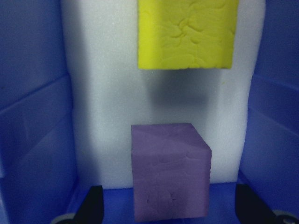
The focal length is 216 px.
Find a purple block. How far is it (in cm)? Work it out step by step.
Pixel: (169, 175)
Edge pixels: (132, 173), (210, 170)
Apparent size = sqrt((210 - 132)**2 + (173 - 170)**2) = 78 px
True size ~ 5.7 cm
Distance = focal length * true size / apparent size = 216 * 5.7 / 78 = 15.8 cm
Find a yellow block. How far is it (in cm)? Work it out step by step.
Pixel: (186, 33)
Edge pixels: (138, 34), (234, 34)
Apparent size = 234 - 138 = 96 px
True size ~ 5.7 cm
Distance = focal length * true size / apparent size = 216 * 5.7 / 96 = 12.8 cm
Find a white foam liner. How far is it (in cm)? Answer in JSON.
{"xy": [101, 116], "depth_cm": 20.1}
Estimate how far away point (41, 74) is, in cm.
15.2
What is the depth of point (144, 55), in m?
0.13
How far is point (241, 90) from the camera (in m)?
0.20
